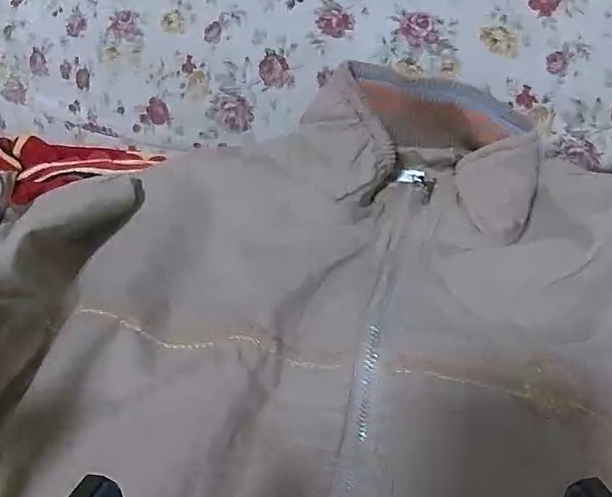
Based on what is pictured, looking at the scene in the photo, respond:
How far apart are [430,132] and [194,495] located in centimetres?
26.2

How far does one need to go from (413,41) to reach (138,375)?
28.0 centimetres

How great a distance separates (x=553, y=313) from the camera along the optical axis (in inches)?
9.59

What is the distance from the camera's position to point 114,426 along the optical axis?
0.659ft

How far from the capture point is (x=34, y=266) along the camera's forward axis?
25.9cm

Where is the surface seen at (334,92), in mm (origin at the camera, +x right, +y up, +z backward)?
(18, 107, -347)

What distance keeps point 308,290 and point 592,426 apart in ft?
0.494

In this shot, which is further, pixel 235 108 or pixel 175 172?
pixel 235 108

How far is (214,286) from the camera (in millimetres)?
269

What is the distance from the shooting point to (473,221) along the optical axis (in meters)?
0.296

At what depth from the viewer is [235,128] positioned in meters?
0.405

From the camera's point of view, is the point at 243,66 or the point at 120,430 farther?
the point at 243,66

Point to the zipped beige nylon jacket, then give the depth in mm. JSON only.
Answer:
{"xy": [330, 385], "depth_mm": 219}

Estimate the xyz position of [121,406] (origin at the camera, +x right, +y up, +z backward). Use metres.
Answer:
(-0.081, -0.066, -0.209)

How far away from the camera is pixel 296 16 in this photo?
0.369m

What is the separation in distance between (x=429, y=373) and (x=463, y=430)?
0.032 metres

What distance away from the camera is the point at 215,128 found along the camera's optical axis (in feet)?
1.342
